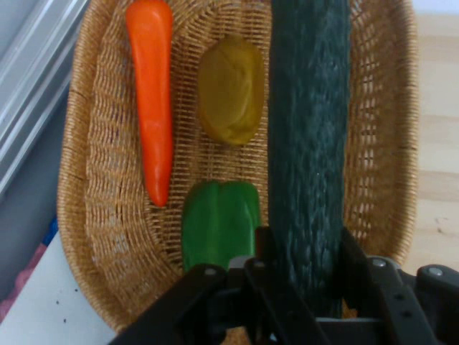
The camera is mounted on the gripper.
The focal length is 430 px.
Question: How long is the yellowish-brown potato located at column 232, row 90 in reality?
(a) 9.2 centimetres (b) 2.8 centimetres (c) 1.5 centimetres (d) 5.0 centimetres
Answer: a

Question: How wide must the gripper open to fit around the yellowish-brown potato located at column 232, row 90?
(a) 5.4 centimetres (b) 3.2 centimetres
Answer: a

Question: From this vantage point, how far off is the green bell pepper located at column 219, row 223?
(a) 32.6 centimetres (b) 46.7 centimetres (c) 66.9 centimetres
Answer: a

